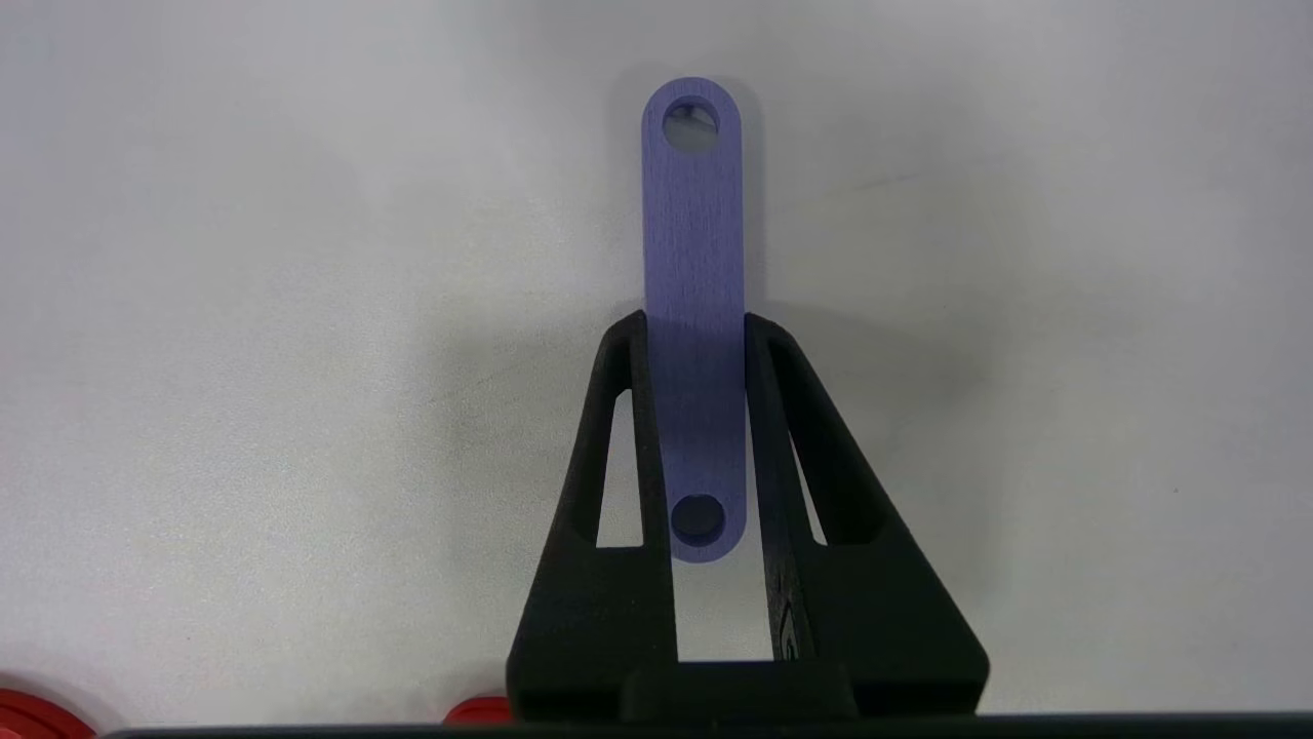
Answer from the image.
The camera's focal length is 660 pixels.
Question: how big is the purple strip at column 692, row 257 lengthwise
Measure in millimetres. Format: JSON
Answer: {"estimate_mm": 86}

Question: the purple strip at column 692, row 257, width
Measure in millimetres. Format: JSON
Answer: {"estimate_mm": 17}

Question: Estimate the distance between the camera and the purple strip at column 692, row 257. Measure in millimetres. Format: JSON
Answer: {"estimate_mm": 114}

